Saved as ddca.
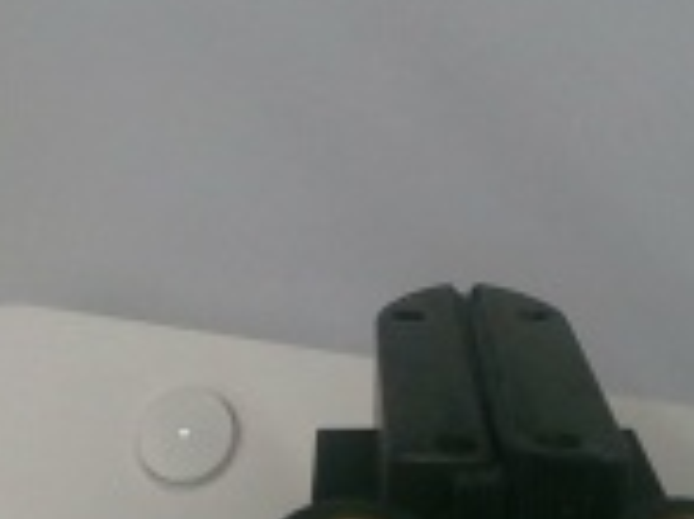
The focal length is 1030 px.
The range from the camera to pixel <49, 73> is 8.7 inches.
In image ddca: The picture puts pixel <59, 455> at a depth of 5.9 inches.
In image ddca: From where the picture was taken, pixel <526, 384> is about 3.4 inches away.
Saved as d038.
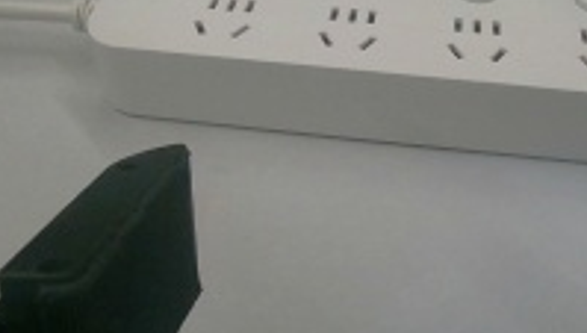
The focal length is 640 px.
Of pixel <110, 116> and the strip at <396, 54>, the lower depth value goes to the strip at <396, 54>.
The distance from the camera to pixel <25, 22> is 10.7 inches.
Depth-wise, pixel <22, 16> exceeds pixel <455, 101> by 1.8 inches.
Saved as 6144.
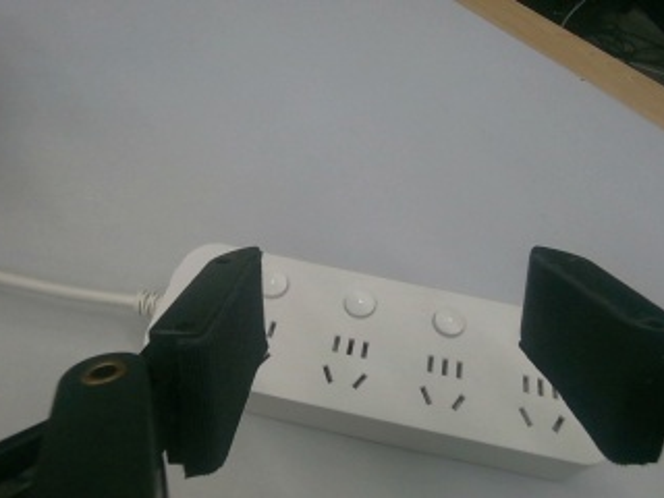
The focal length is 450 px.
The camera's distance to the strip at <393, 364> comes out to 7.7 inches.
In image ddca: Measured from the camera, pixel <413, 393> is 3.4 inches away.
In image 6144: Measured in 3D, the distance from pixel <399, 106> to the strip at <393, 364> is 9.0 inches.
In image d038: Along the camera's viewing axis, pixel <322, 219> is 7.8 inches out.
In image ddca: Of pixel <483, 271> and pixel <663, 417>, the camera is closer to pixel <663, 417>.
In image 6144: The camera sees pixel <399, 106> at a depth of 13.9 inches.
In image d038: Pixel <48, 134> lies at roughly 9.0 inches from the camera.
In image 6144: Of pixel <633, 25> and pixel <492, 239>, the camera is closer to pixel <492, 239>.
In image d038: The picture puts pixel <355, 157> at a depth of 8.5 inches.
